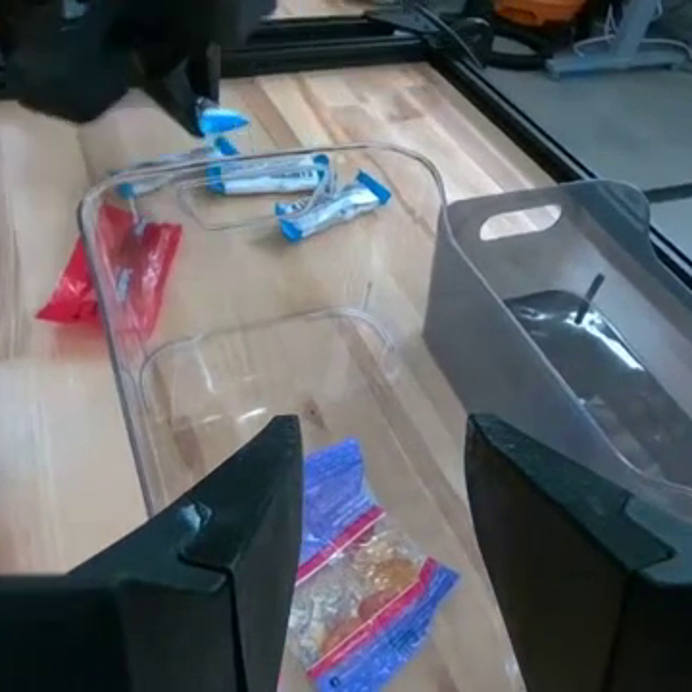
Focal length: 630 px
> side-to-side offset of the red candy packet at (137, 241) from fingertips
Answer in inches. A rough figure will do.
Left 6 inches
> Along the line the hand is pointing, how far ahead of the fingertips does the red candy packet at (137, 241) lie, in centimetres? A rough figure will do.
About 30 centimetres
